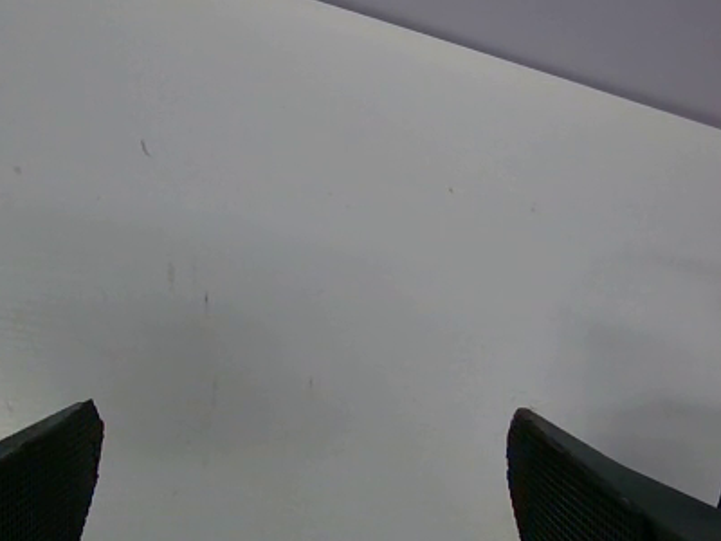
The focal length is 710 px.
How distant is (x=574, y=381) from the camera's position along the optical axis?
0.559 m

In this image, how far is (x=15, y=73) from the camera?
0.445 metres

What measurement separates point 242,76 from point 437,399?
271mm

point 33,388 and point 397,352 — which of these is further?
point 397,352

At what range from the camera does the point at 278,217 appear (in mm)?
493

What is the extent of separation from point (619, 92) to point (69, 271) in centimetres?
54.8

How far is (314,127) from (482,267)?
16.8cm

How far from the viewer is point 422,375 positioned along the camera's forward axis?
1.636ft

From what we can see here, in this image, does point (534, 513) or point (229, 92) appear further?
point (229, 92)

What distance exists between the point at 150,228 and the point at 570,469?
0.383 metres

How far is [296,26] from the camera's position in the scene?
562mm

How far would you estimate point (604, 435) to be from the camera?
0.553 meters

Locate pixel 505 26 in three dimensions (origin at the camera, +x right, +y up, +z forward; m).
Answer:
(0.122, 0.206, 0.624)

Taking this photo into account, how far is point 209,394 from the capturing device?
0.426 m

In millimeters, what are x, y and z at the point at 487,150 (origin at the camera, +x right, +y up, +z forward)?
(105, 99, 606)

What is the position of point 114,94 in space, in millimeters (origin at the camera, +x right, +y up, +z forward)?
(-163, 116, 470)

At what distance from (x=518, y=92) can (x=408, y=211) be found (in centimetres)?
18.4

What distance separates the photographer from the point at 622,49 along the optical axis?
25.90 inches

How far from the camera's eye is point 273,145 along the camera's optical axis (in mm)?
512

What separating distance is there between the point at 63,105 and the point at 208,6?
14.1 cm

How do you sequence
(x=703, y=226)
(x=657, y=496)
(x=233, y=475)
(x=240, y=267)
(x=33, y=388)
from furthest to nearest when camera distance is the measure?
(x=703, y=226) → (x=240, y=267) → (x=233, y=475) → (x=33, y=388) → (x=657, y=496)

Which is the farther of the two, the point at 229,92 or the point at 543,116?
the point at 543,116

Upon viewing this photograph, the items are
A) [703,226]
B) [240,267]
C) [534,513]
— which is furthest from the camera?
[703,226]
